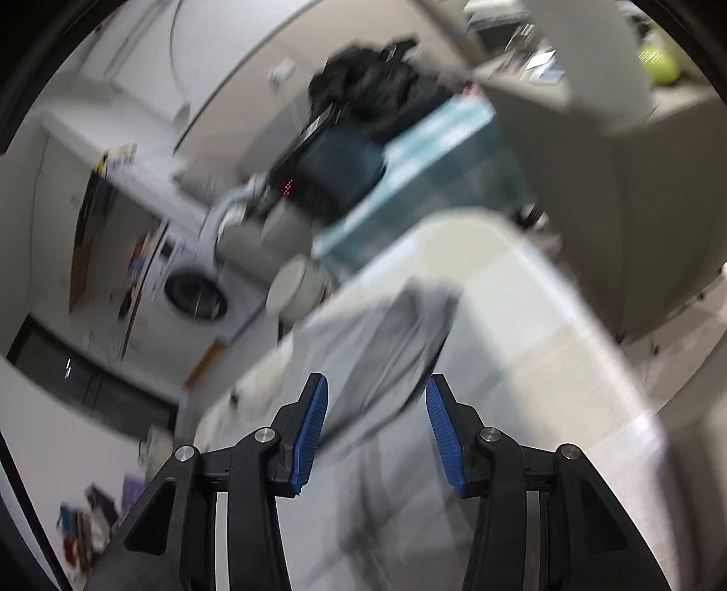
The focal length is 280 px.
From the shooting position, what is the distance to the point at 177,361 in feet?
7.246

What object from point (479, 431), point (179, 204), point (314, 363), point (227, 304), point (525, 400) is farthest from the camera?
point (227, 304)

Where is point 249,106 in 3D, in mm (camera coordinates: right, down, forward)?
(-883, -1460, 1415)

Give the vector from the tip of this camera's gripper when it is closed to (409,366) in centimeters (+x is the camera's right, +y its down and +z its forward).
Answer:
(2.5, 0.4, 7.6)

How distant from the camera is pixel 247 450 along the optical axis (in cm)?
6.8

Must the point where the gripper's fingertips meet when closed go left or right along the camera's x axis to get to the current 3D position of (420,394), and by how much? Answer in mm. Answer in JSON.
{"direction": "right", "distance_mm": 31}

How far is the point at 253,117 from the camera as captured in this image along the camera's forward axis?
1.485 meters

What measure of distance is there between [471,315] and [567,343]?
7.5 cm

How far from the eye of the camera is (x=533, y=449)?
0.231ft

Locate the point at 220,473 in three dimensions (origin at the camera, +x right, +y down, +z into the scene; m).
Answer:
(-0.045, 0.047, 0.063)

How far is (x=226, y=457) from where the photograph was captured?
0.070 metres

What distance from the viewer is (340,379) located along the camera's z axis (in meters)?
0.248

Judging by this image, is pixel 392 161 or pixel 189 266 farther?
pixel 189 266

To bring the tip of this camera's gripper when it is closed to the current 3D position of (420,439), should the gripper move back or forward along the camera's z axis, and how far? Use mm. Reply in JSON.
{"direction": "forward", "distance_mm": 39}

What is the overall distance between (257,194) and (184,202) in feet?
1.779

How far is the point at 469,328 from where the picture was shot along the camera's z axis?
0.630 feet

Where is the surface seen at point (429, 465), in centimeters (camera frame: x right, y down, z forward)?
(3.5, 9.6, 15.4)

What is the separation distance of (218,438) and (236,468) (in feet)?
1.430

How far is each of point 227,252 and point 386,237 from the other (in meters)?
1.052

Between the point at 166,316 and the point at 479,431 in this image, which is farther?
the point at 166,316

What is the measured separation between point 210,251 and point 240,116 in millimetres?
1084

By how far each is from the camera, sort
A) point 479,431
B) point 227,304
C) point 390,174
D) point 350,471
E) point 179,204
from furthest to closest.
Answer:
1. point 227,304
2. point 179,204
3. point 390,174
4. point 350,471
5. point 479,431

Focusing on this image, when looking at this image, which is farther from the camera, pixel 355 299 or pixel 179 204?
pixel 179 204

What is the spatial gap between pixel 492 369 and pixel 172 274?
6.433ft

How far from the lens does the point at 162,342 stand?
1.988 meters

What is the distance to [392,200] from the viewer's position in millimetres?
584

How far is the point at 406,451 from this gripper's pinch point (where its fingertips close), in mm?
72
